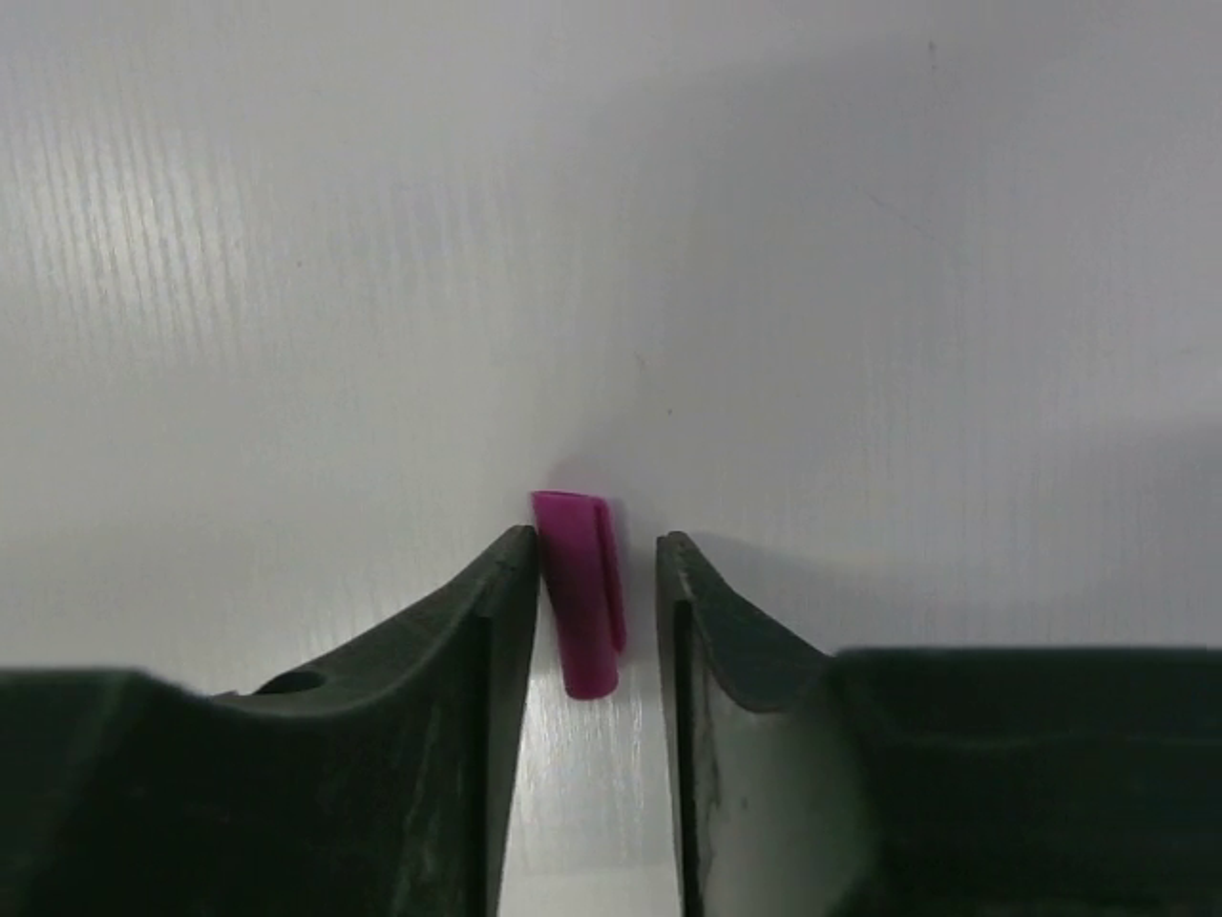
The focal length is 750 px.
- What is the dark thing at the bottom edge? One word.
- Gripper
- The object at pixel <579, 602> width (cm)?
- 1.4 cm
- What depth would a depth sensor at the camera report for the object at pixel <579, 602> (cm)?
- 14.7 cm
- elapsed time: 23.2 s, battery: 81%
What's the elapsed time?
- 23.2 s
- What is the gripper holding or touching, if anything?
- Nothing firmly gripped; a magenta piece is between its jaws
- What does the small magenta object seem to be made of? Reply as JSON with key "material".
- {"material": "plastic"}
